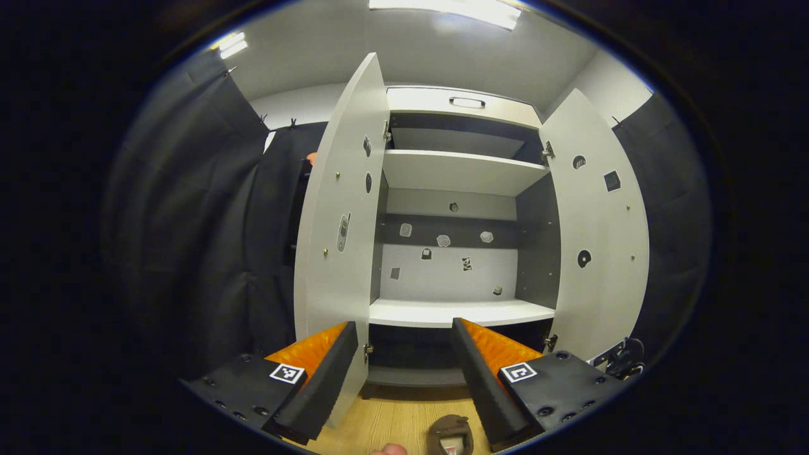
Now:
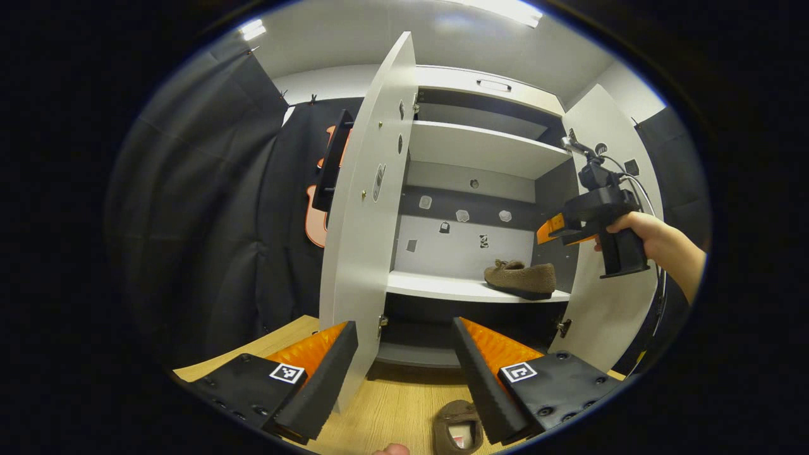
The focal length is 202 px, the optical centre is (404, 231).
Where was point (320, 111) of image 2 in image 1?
[301, 136]
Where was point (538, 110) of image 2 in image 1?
[513, 124]
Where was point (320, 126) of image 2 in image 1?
[301, 153]
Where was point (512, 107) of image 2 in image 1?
[486, 124]
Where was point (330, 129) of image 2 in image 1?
[310, 156]
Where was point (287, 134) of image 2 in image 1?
[269, 161]
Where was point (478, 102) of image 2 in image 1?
[451, 122]
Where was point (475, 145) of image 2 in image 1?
[450, 170]
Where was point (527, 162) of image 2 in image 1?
[505, 180]
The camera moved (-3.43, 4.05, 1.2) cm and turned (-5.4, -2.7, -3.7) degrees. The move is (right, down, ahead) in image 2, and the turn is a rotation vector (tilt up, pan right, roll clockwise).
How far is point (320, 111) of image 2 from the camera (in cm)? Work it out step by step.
Match in image 1: (301, 136)
Lens distortion: too large to triangulate
Depth ≈ 91.7 cm
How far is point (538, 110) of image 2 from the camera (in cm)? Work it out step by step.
Match in image 1: (513, 124)
Lens distortion: too large to triangulate
Depth ≈ 42.1 cm
